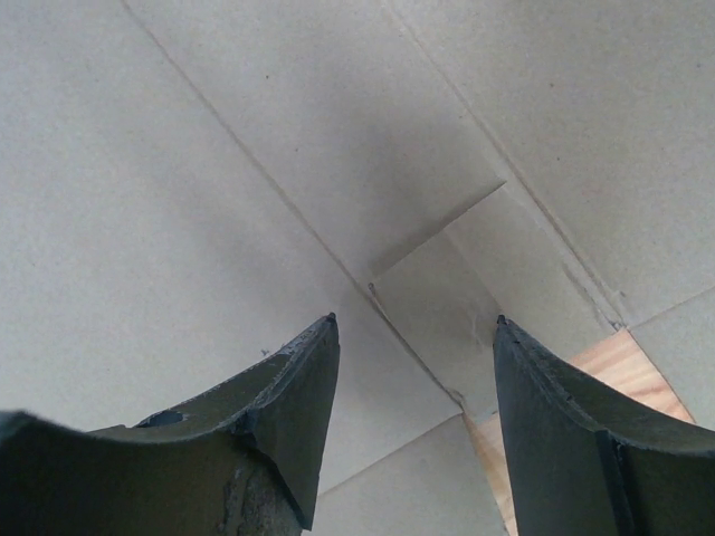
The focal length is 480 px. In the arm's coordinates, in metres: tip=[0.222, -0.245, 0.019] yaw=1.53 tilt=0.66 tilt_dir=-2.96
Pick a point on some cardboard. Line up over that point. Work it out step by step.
Cardboard: at (420, 496)
Spot straight below the gripper: (420, 321)
Offset right in the picture: about 0.001 m
Offset up in the picture: about -0.070 m
Picture right, in the arm's axes = (cos(yaw), sin(yaw)) = (cos(1.53), sin(1.53)) = (0.041, 0.999)
Picture up, in the arm's axes = (-sin(yaw), cos(yaw)) = (-0.999, 0.041)
Move = offset right * picture right + offset up * picture up = 0.001 * (0.041, 0.999) + (-0.070) * (-0.999, 0.041) = (0.070, -0.002) m
Goal = tip + move = (0.222, -0.245) + (0.070, -0.002) = (0.292, -0.247) m
Distance to move = sqrt(0.070^2 + (-0.002)^2) = 0.070 m
Already lined up (within 0.02 m)? 0.070 >= 0.02, so no
